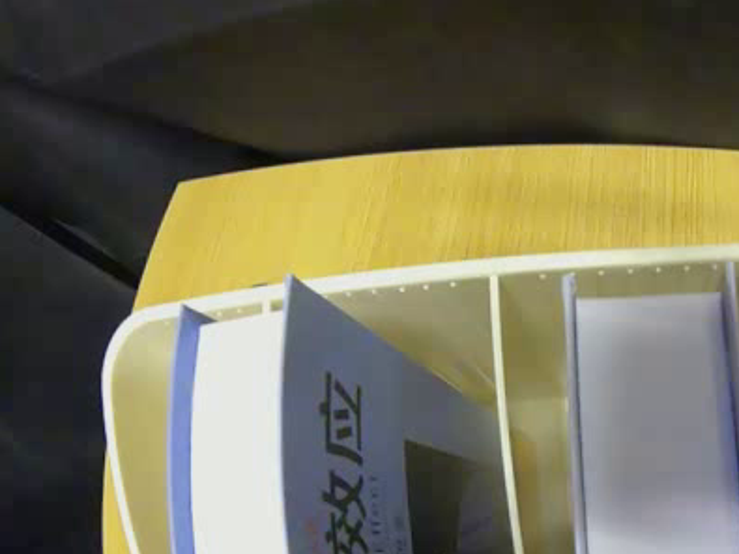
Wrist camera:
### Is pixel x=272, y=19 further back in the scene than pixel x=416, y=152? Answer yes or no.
No

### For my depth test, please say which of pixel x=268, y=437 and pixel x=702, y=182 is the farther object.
pixel x=702, y=182

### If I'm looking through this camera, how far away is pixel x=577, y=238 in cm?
34.3

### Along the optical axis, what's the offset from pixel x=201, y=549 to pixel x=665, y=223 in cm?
20.8

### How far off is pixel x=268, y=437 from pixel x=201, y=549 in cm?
3.5

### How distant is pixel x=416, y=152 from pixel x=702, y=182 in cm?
19.7

